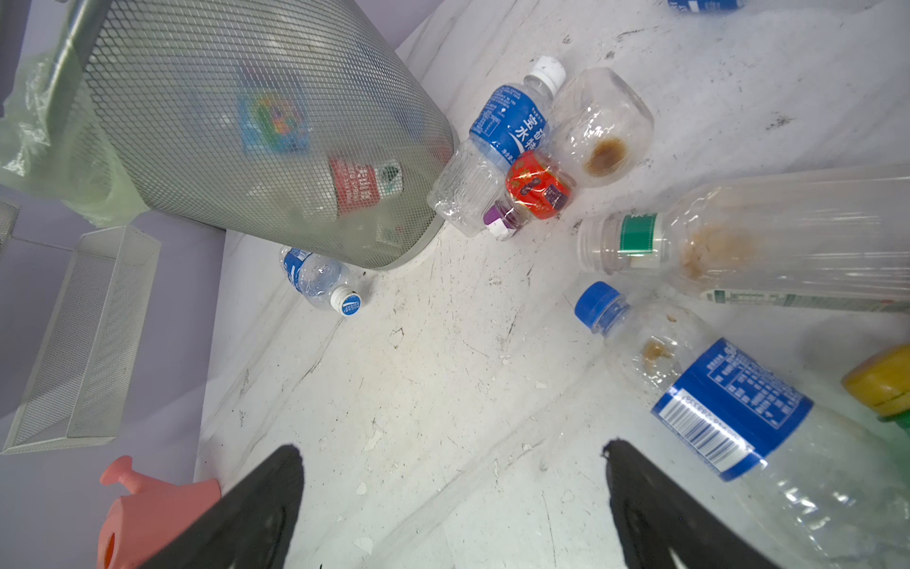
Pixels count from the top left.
To push the green-banded bottle at column 738, row 247 away from the red-labelled bottle at column 537, row 190, which side of the green-banded bottle at column 738, row 247 does my hand go on, right or left, from the camera's view?

left

For someone being photographed and looking back at this camera, is the blue-capped bottle at column 729, row 409 on their right or left?

left

To separate the green-banded bottle at column 738, row 247 from the red-labelled bottle at column 537, row 190 by inserting the gripper between them, on which side of the red-labelled bottle at column 537, row 190 does it enter in the image, left or right?

right

Suppose the blue-capped bottle at column 729, row 409 leans over sideways onto the white-capped bottle at column 507, row 123. Which side of the blue-capped bottle at column 729, row 409 should be propped, right or left, camera's view?

left

Is it true that the blue-capped bottle at column 729, row 409 is closer to the camera than the white-capped bottle at column 507, row 123?

yes

